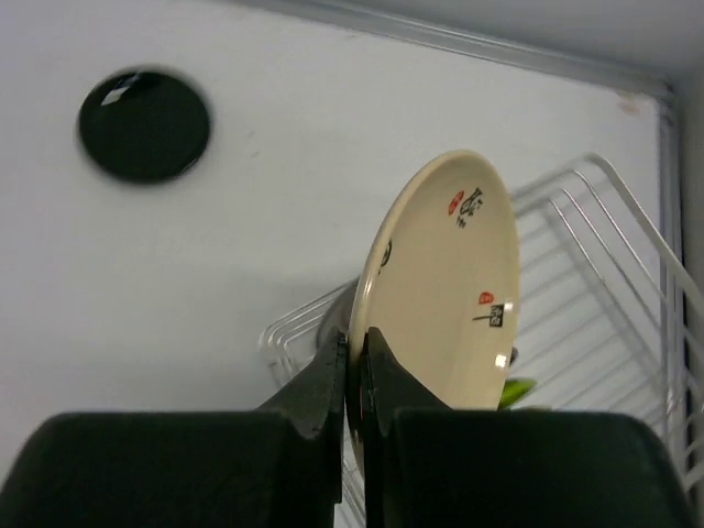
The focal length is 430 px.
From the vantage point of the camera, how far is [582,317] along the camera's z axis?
51.5 centimetres

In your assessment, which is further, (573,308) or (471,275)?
(573,308)

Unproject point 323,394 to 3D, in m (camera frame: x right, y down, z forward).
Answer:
(-0.007, 0.026, 0.087)

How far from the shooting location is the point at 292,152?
524 mm

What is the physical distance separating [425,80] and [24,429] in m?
0.602

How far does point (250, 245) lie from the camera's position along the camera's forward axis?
0.491m

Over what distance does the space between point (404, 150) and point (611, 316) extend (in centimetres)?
32.4

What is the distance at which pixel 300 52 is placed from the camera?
0.558 m

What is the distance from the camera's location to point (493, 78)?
583 mm

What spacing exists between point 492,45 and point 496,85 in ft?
0.226

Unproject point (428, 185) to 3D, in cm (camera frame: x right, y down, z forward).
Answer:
(2.7, -3.1, 16.5)

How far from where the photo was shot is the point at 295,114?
536 mm

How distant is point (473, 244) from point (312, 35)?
48.1cm

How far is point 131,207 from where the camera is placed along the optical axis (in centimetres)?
48.6

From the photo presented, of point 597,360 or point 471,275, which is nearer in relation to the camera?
point 471,275

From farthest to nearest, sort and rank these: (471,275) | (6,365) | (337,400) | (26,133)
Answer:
(26,133)
(6,365)
(471,275)
(337,400)

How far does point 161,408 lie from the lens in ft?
1.448
